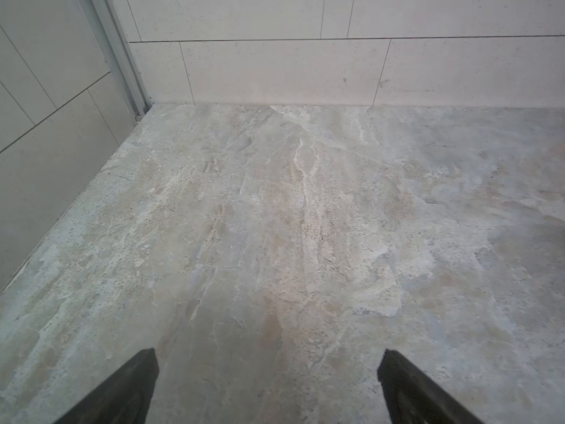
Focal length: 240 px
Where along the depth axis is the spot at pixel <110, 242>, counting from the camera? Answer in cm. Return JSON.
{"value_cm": 20.8}
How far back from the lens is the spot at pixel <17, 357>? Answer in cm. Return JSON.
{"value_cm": 14.8}
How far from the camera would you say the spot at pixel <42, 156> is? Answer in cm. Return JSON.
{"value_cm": 24.6}
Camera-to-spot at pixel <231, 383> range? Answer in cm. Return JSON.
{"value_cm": 14.1}
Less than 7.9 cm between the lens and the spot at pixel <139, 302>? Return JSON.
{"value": false}
